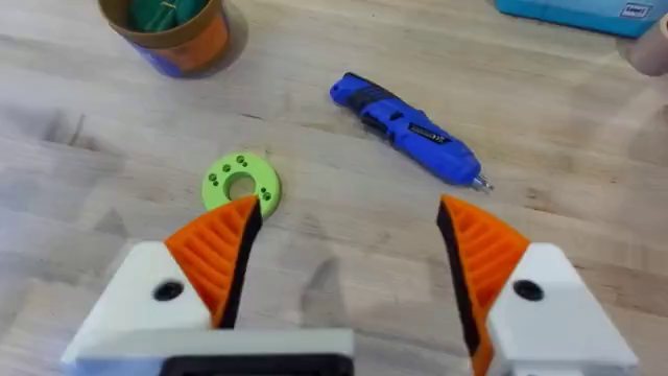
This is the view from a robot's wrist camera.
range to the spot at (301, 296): 42.4 centimeters
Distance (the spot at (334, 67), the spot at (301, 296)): 29.8 centimeters
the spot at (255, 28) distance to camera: 53.5 centimeters
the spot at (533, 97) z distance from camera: 49.8 centimeters
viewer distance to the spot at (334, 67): 51.5 centimeters
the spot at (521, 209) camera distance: 45.3 centimeters
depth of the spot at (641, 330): 41.1 centimeters
